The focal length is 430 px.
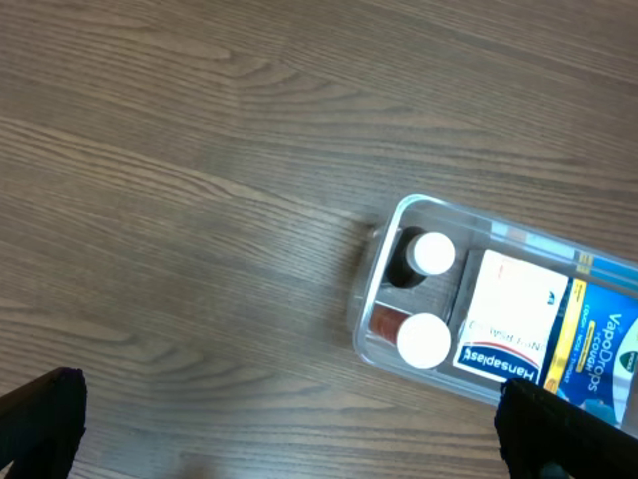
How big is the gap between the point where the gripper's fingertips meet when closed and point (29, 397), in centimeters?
5.0

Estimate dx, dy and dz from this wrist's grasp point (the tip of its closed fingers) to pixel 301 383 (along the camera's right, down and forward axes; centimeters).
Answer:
(-1.0, 10.0, 30.7)

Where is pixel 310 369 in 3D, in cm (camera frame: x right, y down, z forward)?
(-0.9, 12.1, 40.4)

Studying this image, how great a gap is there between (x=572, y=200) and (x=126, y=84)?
0.454m

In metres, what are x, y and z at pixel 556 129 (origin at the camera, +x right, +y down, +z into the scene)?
(0.241, -0.112, 0.455)

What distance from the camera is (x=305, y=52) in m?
0.422

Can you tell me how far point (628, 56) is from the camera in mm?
471

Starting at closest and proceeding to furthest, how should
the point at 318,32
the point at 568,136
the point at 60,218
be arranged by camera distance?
the point at 60,218
the point at 318,32
the point at 568,136

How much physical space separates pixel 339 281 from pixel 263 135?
15.7 centimetres

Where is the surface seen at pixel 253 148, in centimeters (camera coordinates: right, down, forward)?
(-6.3, -8.7, 40.9)

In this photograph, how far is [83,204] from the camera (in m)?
0.383

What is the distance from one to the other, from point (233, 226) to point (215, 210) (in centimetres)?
2.2

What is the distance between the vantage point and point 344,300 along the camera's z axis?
41.2cm

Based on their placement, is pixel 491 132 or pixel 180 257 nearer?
pixel 180 257

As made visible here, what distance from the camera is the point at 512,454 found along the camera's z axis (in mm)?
92

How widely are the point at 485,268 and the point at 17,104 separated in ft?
1.482

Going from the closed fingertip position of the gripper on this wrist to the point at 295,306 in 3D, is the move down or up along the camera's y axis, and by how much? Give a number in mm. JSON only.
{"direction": "down", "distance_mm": 29}

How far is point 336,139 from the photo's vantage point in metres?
0.421

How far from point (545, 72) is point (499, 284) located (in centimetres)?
23.4

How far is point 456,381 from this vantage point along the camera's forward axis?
0.404 meters

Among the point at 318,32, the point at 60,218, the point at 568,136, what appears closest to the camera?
the point at 60,218

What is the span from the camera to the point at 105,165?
38.8 cm

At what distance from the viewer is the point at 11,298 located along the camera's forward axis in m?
0.369

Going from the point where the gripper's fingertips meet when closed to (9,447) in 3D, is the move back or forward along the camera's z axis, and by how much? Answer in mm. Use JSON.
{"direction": "back", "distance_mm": 27}

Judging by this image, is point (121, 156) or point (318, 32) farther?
point (318, 32)

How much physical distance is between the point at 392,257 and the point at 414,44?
23.3 cm

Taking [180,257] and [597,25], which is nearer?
[180,257]
